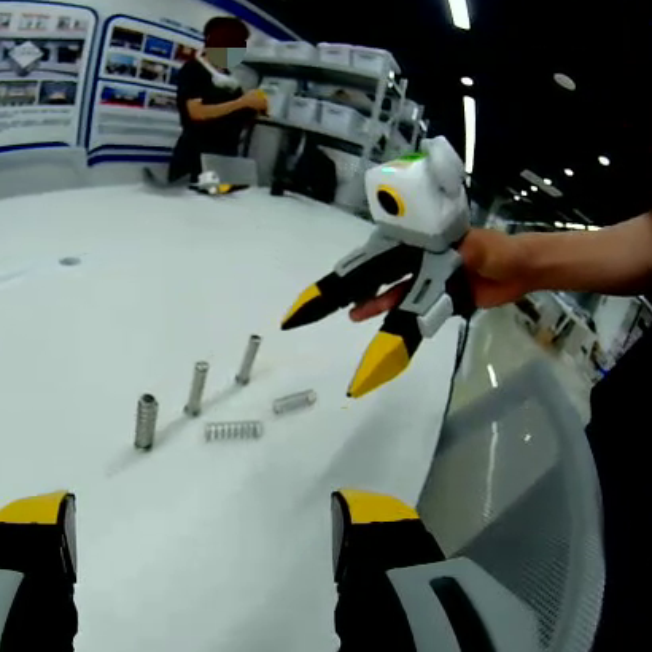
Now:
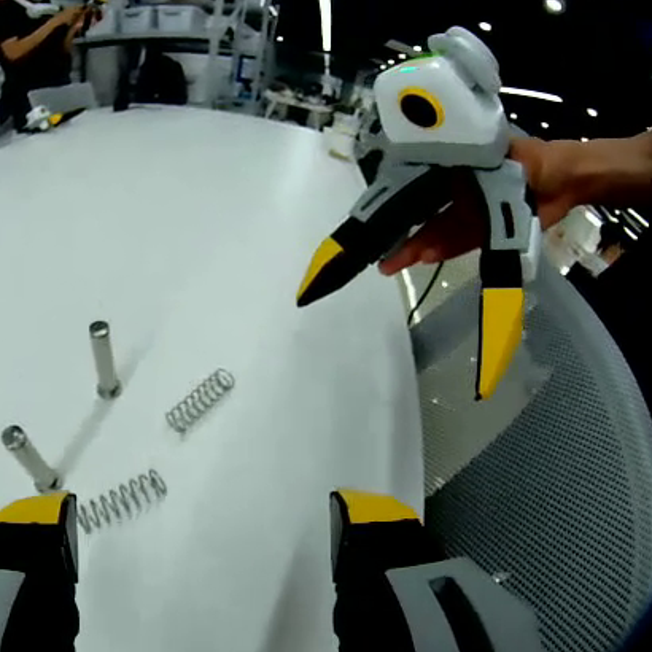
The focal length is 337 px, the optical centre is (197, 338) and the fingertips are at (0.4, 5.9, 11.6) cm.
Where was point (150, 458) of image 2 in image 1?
[257, 419]
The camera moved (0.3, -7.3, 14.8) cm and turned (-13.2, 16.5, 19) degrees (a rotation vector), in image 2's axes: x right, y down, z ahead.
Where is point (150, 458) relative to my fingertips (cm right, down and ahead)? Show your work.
Same point in image 1: (257, 419)
Lens distortion: small
With the camera's turn undone = (257, 419) rotated by (13.2, -16.5, -19) degrees = (170, 333)
Shift in y = 333 - 458 = -125 px
Pixels from centre = 333 - 338 = -5 px
Depth = (focal length × move down - pixels from centre × move ahead) / shift = (337 × (-7.3) - (-5) × 14.8) / (-125) = (-2460.1 - (-74)) / (-125) = -2386.1 / (-125) = 19.1 cm
Right of the camera ≈ -2.8 cm
Down from the camera ≈ 7.2 cm
From the fingertips = (right, down, depth) - fingertips = (-2.8, 7.2, 19.1) - (0.4, 5.9, 11.6) = (-3.2, 1.3, 7.5) cm
Would closing now pinch that exact spot? no
